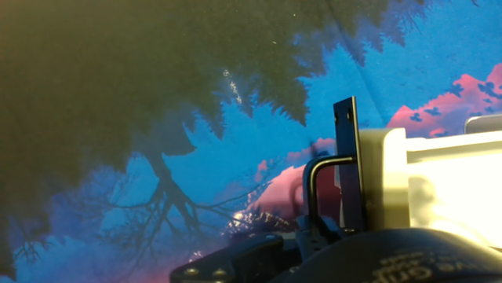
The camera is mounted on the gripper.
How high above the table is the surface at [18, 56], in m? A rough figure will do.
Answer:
0.00
